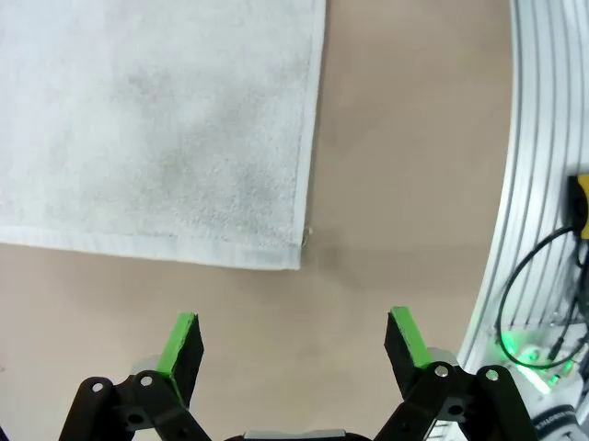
Input: camera to the surface at (467, 338) distance pls
Output: 0.391 m
Input: which one closer to camera, the surface at (45, 226) or the surface at (571, 327)?
Output: the surface at (45, 226)
Input: Which is further into the scene, the surface at (426, 334) or the surface at (544, 207)?
Output: the surface at (544, 207)
Input: What is the depth value of the surface at (536, 245)?
Output: 0.355 m
Input: What's the distance from my viewpoint to the surface at (416, 294)?
Output: 0.222 m
